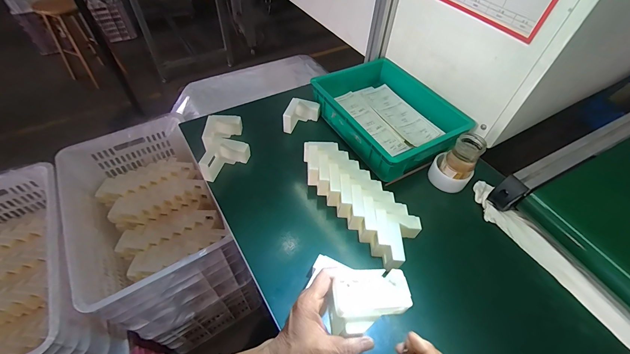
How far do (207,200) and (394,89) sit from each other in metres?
0.725

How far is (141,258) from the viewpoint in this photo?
0.832 metres

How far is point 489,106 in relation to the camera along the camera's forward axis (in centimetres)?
63.3

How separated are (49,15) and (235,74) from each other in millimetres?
1373

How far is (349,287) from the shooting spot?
12.91 inches

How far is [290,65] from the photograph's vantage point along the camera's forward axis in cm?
117.7

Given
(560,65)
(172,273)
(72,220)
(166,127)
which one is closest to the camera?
(560,65)

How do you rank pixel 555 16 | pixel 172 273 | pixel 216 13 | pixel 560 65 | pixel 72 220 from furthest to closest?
pixel 216 13 → pixel 72 220 → pixel 172 273 → pixel 560 65 → pixel 555 16

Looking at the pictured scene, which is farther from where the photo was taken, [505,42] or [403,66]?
[403,66]

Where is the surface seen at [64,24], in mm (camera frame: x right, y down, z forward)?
(-1495, -911, 1696)

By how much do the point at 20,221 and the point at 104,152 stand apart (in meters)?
0.289

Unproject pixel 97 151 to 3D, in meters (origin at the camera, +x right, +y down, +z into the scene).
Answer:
(-0.662, -0.077, 0.868)

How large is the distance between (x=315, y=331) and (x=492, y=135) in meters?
0.594

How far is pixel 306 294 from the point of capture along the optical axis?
0.316 metres

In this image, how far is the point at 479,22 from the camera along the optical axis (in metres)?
0.585

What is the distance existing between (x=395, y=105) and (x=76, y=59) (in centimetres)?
224.3

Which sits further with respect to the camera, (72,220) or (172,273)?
(72,220)

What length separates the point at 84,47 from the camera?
6.020 ft

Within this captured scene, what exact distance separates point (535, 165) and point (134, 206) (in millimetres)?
1069

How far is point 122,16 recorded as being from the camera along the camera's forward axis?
2.160 metres

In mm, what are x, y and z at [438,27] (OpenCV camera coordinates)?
(287, -349, 662)

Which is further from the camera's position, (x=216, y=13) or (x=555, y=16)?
(x=216, y=13)

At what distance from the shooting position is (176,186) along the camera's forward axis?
3.104ft
